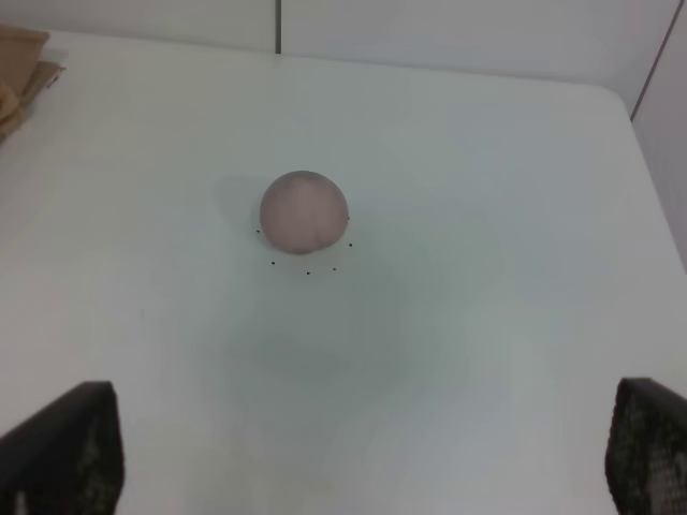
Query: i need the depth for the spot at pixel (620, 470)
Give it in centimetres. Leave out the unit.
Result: 11.4
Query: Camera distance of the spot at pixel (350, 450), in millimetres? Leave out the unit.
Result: 409
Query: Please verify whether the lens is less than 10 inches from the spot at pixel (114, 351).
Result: No
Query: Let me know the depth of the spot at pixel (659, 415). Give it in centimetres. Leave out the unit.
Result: 10.3
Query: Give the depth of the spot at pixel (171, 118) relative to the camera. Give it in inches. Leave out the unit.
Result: 24.6
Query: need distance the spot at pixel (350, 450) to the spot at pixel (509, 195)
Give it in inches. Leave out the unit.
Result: 11.1
